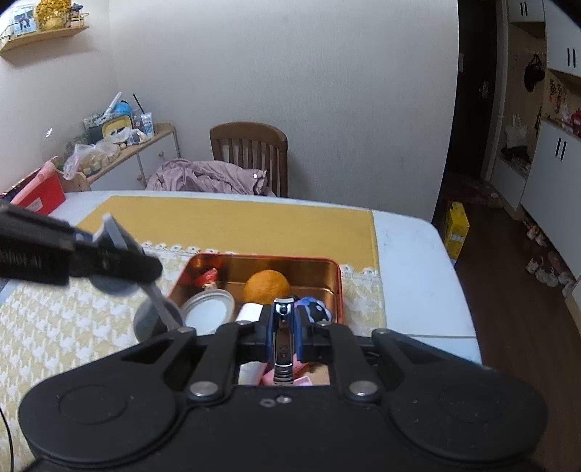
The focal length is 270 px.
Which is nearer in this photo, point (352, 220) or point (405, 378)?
point (405, 378)

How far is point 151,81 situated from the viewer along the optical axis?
1.019 metres

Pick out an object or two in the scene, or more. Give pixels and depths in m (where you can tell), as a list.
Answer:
- red tin (340, 291): 0.269 m
- white lid (209, 312): 0.283 m
- worktop (410, 254): 0.402 m
- metal nail clipper (283, 338)

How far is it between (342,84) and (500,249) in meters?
1.558

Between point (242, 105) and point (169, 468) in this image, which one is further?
point (242, 105)

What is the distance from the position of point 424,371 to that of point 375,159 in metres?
1.177

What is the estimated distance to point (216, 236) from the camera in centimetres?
45.6

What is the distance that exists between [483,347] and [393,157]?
3.208 feet

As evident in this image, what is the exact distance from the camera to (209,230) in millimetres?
472

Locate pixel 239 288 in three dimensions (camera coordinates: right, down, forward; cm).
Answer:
(-5.9, 5.1, 34.6)

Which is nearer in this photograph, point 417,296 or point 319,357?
point 319,357

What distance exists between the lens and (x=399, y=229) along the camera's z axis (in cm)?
45.5

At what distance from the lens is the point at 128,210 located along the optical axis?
561mm

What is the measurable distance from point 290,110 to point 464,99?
2.093m

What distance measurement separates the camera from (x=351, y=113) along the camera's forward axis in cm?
99.4

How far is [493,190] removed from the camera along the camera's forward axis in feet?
6.659

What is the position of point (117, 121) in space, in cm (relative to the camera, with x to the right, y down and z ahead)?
(-73.2, -56.1, 92.6)

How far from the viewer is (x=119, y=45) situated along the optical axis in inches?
34.82
